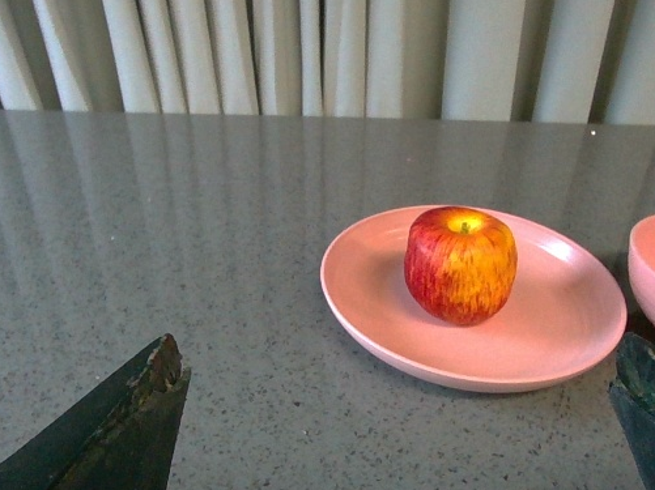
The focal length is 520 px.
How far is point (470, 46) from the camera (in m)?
0.673
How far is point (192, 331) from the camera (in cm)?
32.9
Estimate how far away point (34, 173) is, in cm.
54.3
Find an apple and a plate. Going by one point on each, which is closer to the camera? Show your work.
Apple: pixel (460, 265), depth ≈ 29.5 cm
Plate: pixel (552, 323), depth ≈ 33.3 cm
Compare the depths: 29.5 < 33.3
Closer to the camera: apple
